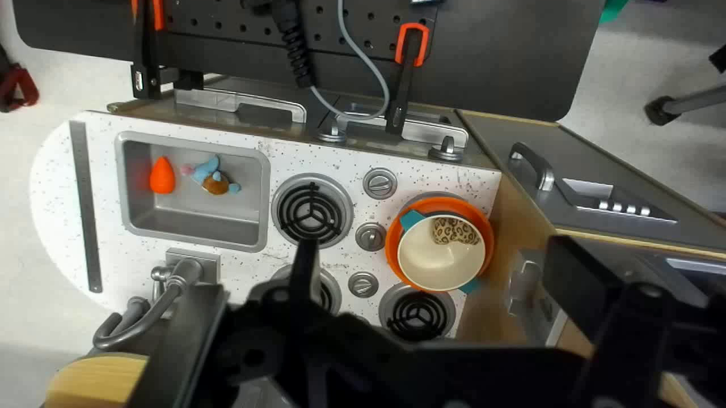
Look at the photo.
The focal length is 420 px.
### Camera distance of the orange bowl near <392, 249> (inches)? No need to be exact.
25in

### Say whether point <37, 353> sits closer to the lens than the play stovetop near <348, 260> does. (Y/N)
N

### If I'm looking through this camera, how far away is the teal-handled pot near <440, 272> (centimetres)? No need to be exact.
65cm

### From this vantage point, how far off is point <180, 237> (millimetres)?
726mm

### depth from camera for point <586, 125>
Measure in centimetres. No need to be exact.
115cm

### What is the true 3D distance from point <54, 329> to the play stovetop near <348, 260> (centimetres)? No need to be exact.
146cm

